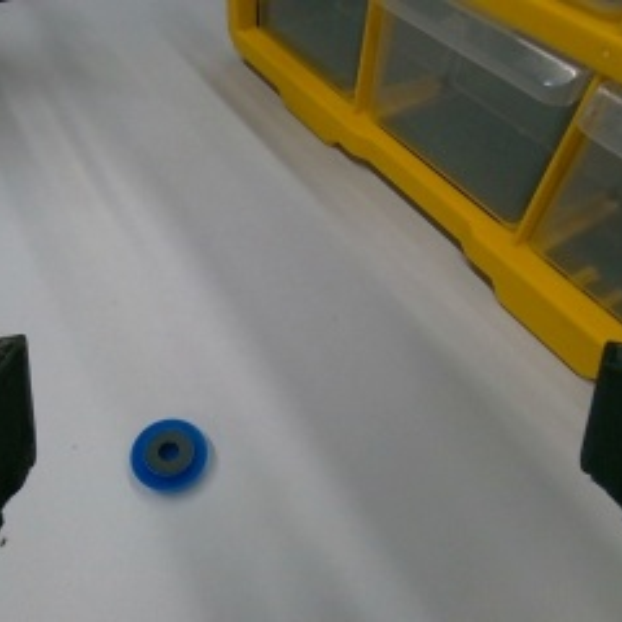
Question: Tapping the blue disc on its left edge sends it which way, toward the centre or away from the centre of the image?
Answer: toward the centre

Question: Of two statements, 'the blue disc is left of the centre' and 'the blue disc is right of the centre', which is false, the second or the first?
Answer: the second

